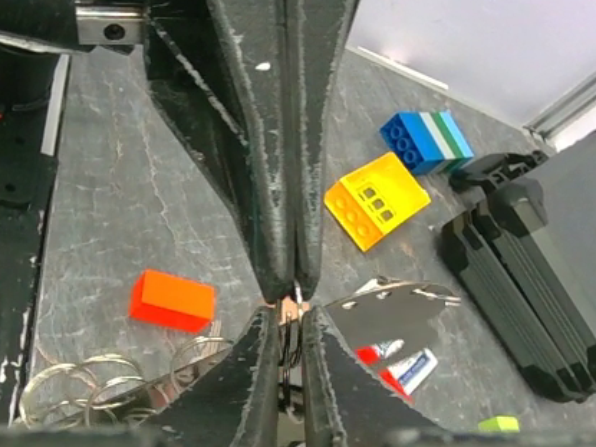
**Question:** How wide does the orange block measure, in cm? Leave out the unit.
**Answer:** 3.3

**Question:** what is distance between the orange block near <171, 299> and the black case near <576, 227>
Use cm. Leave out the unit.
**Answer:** 40.4

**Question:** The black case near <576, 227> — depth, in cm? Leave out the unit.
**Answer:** 59.8

